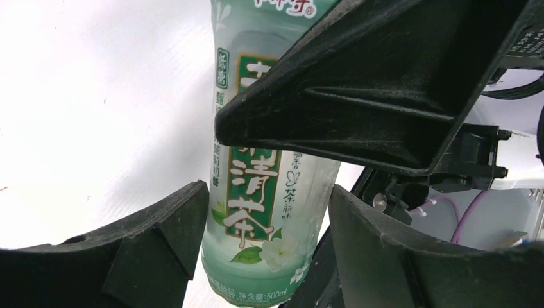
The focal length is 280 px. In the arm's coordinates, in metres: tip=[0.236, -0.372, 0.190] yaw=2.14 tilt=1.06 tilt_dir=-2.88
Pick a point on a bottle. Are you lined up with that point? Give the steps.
Bottle: at (271, 184)
Going straight down, the gripper lands at: (266, 187)
Offset right in the image: about -0.012 m
Offset up in the image: about 0.002 m
Image right, in the arm's axes = (cos(yaw), sin(yaw)) = (cos(2.14), sin(2.14)) = (-0.539, 0.842)
Image up, in the arm's axes = (-sin(yaw), cos(yaw)) = (-0.842, -0.539)
Move = offset right * image right + offset up * image up = -0.012 * (-0.539, 0.842) + 0.002 * (-0.842, -0.539) = (0.005, -0.011) m
Target = tip + move = (0.236, -0.372) + (0.005, -0.011) = (0.241, -0.383) m
Distance to move = sqrt(0.005^2 + (-0.011)^2) = 0.012 m
Lined up (within 0.02 m)? 0.012 < 0.02, so yes
